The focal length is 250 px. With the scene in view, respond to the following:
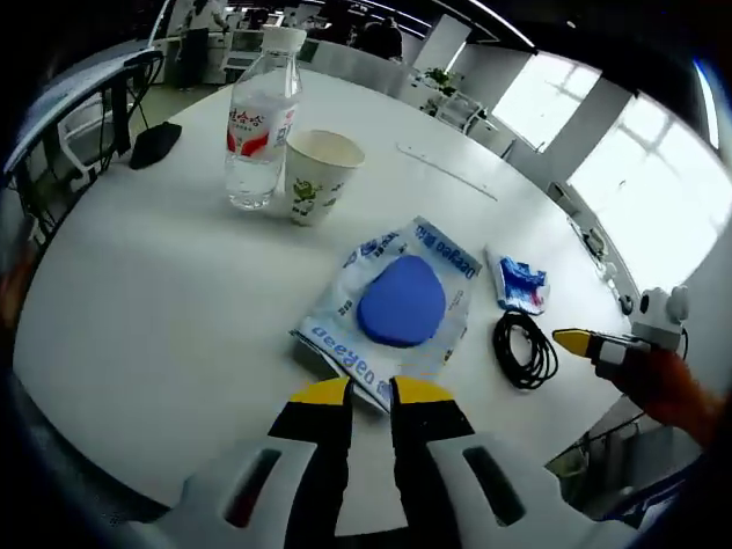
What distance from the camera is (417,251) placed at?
0.270 meters

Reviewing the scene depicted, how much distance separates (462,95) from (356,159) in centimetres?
343.2

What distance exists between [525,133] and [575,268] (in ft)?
11.164

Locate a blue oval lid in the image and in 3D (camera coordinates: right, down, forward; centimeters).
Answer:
(400, 299), at (3.1, 2.3, 22.0)

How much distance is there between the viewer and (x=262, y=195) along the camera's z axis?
8.41 inches

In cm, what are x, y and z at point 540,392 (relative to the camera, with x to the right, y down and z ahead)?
(22.7, 15.5, 23.3)

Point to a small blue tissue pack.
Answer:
(519, 283)

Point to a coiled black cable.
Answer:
(524,346)

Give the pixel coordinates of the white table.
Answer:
(145, 285)

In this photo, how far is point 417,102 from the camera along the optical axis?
2.580 meters

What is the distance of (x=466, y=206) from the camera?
0.421 metres

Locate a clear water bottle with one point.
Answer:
(263, 123)

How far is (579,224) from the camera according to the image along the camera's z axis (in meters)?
1.782

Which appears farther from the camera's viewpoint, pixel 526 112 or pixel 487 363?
pixel 526 112

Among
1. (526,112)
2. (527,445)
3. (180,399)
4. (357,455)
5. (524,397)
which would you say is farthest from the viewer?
(526,112)

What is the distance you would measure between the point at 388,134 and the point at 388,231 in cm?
33.9

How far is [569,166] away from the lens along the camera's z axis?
1.934 m

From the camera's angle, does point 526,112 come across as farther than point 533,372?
Yes

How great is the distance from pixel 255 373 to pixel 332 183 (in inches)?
6.33

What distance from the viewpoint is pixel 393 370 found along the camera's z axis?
18.4 cm

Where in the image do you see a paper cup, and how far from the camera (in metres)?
(319,175), 0.186 metres

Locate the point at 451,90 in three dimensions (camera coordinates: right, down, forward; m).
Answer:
(1.175, -2.566, 2.563)

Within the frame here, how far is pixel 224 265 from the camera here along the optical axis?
18.0 centimetres
